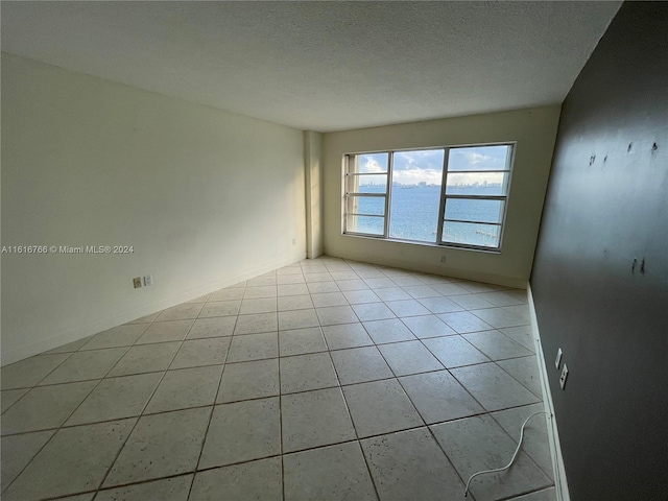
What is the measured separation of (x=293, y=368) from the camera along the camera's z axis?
202cm

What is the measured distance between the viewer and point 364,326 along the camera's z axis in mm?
2668

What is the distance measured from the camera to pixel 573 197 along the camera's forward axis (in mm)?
1872

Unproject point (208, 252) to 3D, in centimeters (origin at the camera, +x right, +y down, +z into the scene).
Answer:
(-164, 2, 344)

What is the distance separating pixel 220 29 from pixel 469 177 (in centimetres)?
345

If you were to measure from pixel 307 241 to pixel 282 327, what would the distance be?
2.73m

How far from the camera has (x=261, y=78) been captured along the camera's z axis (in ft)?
7.61

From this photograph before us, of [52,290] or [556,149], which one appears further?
[556,149]

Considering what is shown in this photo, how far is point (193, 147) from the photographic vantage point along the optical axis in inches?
121

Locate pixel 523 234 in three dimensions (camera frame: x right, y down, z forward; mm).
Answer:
(2500, -213, 3486)

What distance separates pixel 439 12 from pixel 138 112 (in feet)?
8.96

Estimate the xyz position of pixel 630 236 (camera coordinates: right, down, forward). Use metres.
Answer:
(1.08, -0.05, 0.96)

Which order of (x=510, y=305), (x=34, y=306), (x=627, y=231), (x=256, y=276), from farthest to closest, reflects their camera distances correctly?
(x=256, y=276)
(x=510, y=305)
(x=34, y=306)
(x=627, y=231)

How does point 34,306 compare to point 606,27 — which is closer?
point 606,27

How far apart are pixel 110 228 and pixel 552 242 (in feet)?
13.3

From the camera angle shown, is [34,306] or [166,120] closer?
[34,306]

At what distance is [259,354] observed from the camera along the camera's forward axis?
220cm

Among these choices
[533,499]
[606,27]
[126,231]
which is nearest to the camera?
[533,499]

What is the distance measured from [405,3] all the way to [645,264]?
1.55 meters

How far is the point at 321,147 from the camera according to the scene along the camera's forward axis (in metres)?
4.92

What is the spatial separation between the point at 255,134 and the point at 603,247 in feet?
12.7

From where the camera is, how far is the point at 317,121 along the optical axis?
392 cm

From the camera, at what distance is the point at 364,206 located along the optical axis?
4.90 m
